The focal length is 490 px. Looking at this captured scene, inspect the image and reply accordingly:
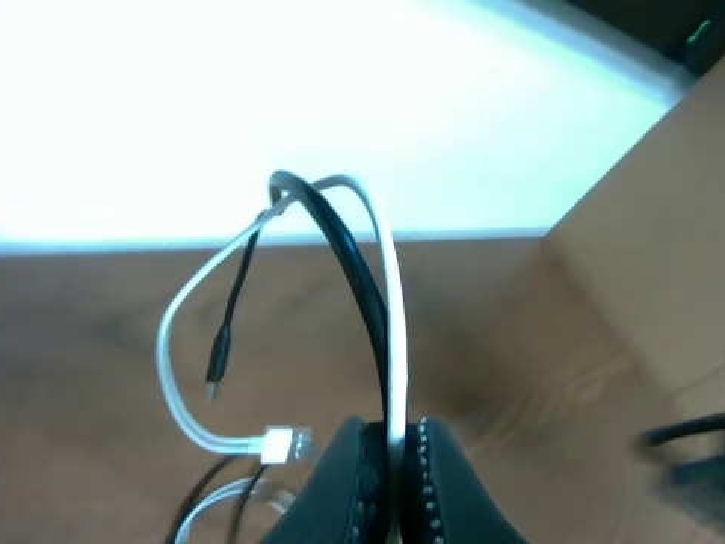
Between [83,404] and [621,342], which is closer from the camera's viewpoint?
[83,404]

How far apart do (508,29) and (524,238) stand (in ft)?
1.832

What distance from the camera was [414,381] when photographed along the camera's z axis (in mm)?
653

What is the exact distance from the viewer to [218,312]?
58.1 cm

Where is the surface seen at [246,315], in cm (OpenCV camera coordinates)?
(-13.6, 5.1, 59.6)

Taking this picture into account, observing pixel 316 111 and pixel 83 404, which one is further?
pixel 316 111

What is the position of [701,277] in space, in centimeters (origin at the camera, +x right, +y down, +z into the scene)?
(60.2, 0.9, 82.6)

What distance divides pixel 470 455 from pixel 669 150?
2.172 ft

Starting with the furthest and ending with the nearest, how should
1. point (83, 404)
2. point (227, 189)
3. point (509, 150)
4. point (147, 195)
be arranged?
point (509, 150) > point (227, 189) > point (147, 195) > point (83, 404)

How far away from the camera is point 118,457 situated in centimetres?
43.4

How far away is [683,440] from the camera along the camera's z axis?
0.368 metres

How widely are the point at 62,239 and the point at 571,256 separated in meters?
0.907

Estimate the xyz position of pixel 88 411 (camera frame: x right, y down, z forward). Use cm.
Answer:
(-24.1, 12.3, 44.7)

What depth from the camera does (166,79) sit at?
1.388 ft

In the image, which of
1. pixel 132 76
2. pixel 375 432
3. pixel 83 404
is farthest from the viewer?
pixel 83 404

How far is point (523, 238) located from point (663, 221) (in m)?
0.269

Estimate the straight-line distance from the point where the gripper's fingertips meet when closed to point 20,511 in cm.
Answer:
41.3

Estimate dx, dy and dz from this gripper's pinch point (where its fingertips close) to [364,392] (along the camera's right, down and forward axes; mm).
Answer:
(-2, 113, 506)

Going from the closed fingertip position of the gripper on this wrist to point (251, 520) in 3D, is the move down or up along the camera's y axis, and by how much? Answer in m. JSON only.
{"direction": "down", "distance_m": 0.191}

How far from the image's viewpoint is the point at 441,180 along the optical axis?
724 millimetres

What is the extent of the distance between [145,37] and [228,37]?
64 millimetres

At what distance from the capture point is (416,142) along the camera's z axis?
24.85 inches

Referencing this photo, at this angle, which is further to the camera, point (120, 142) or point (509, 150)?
point (509, 150)

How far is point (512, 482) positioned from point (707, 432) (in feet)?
0.993

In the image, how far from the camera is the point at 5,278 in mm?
492

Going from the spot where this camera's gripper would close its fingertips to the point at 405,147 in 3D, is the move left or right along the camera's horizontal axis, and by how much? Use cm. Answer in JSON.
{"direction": "right", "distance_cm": 5.0}

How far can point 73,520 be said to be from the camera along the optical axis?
0.391 meters
